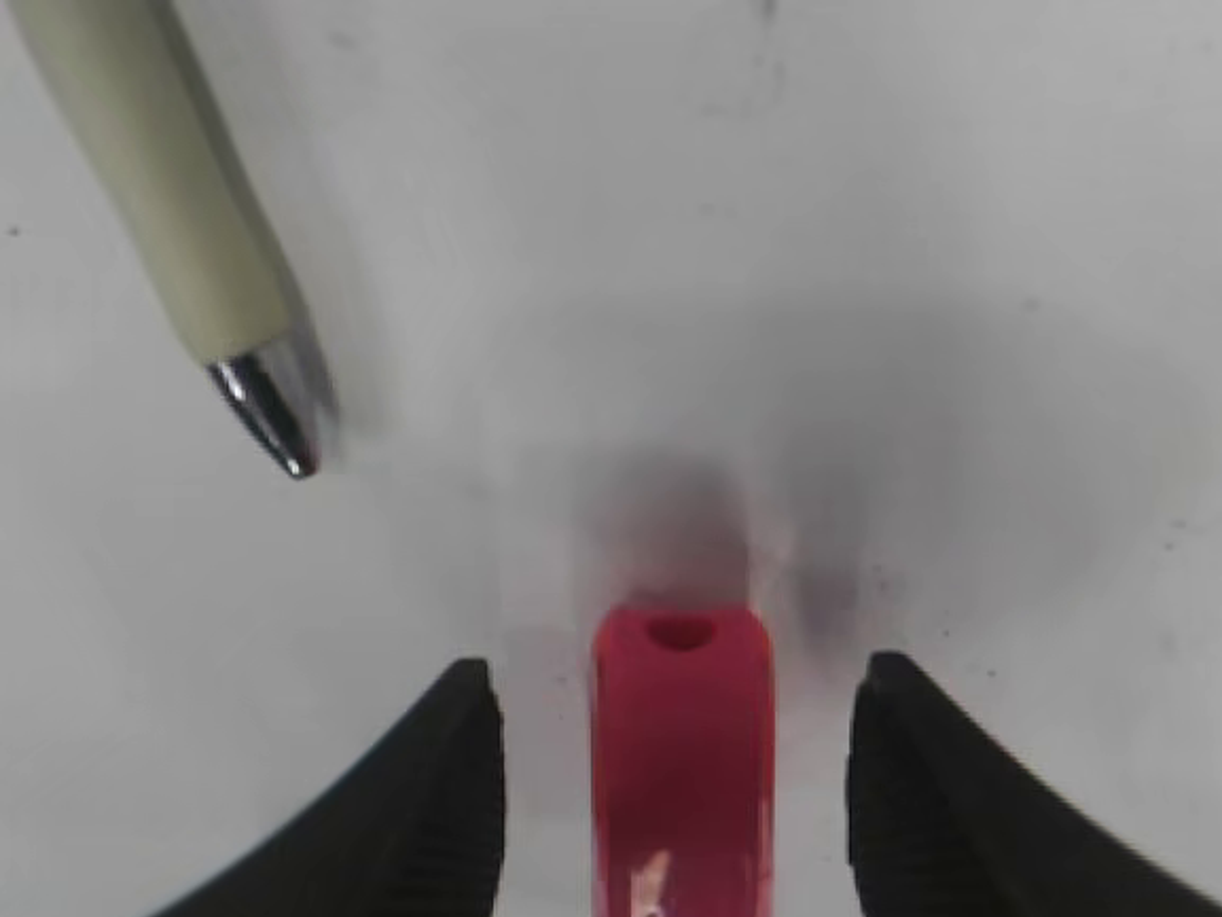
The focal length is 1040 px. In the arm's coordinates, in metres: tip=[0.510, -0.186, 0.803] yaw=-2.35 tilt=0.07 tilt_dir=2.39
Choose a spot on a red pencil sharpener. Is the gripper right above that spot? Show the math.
Red pencil sharpener: at (678, 829)
Going straight down, the gripper lands at: (672, 686)
Offset right in the image ≈ 0.001 m
Offset up in the image ≈ -0.004 m
Image right, in the arm's axes = (cos(yaw), sin(yaw)) = (cos(-2.35), sin(-2.35)) = (-0.703, -0.711)
Image up, in the arm's axes = (-sin(yaw), cos(yaw)) = (0.711, -0.703)
Move = offset right * image right + offset up * image up = 0.001 * (-0.703, -0.711) + (-0.004) * (0.711, -0.703) = (-0.004, 0.002) m
Goal = tip + move = (0.510, -0.186) + (-0.004, 0.002) = (0.506, -0.184) m
Length of the move = sqrt((-0.004)^2 + 0.002^2) = 0.004 m
Lined up (within 0.02 m)? 0.004 < 0.02, so yes
